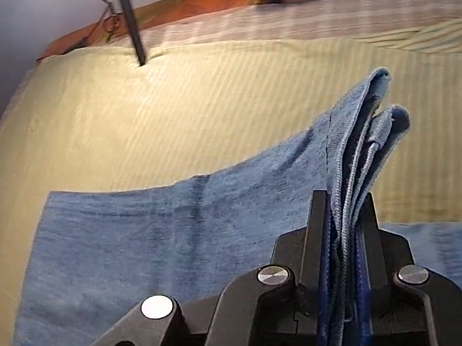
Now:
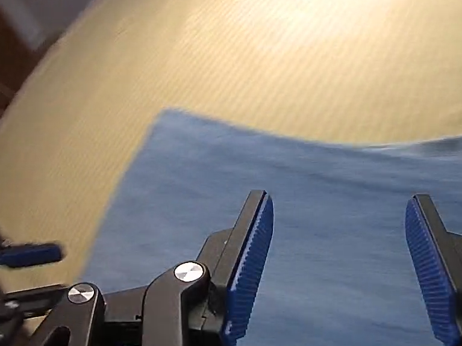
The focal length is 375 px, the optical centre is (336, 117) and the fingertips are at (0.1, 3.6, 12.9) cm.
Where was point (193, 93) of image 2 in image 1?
[84, 177]
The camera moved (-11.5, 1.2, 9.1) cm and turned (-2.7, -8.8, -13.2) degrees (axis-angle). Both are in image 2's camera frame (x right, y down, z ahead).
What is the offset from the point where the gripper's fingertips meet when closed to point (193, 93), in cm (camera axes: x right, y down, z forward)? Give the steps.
Same point in image 1: (84, 177)
Lens distortion: too large to triangulate
Depth ≈ 32.2 cm
Right of the camera ≈ -13.0 cm
Down from the camera ≈ -2.2 cm
From the fingertips = (right, down, depth) − fingertips = (-13.0, -2.2, 32.2) − (0.1, 3.6, 12.9) = (-13.1, -5.8, 19.3) cm
Would closing now pinch that exact spot? no
